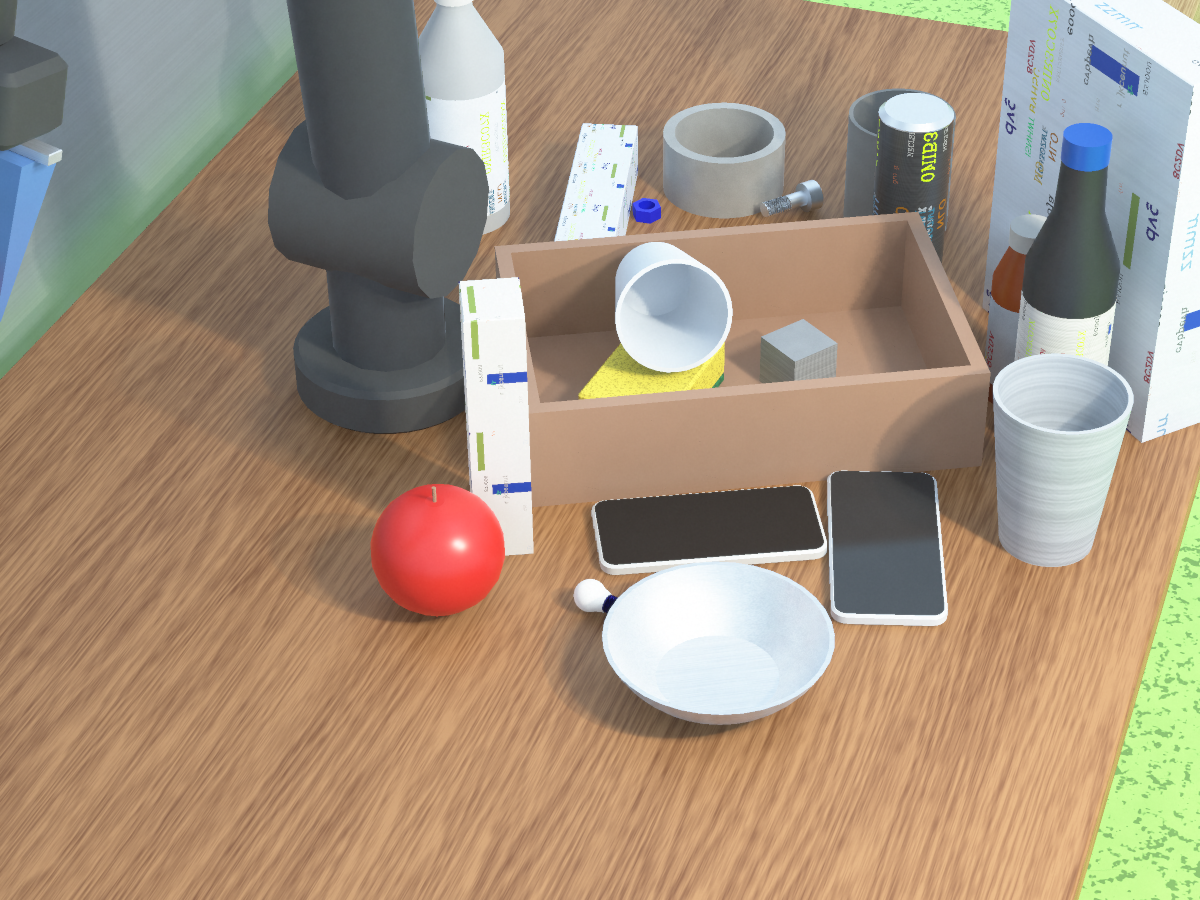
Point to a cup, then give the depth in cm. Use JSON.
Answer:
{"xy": [1053, 464], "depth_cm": 151.3}

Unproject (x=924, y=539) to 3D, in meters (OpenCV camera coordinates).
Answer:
(0.205, 0.056, 1.583)

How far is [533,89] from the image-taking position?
2.075 meters

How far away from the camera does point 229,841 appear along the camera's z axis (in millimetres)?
1391

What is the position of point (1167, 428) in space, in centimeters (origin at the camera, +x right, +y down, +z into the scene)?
(37.9, -1.4, 167.8)

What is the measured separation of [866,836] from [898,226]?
532 millimetres

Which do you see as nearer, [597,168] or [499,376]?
[499,376]

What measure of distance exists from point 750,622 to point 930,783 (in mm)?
160

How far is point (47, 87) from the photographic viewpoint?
3.870 ft

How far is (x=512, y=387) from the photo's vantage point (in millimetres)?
1510

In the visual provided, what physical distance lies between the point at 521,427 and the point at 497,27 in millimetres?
727

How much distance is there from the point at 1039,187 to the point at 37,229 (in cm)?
72.8

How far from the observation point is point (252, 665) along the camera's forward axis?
1508 millimetres

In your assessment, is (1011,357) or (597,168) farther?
(597,168)

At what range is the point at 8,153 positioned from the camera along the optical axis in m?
1.189

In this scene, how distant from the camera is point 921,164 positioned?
5.794ft

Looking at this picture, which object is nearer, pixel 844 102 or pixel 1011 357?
pixel 1011 357

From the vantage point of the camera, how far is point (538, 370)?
5.727 feet

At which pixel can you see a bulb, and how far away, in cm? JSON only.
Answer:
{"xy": [593, 596], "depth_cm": 153.0}
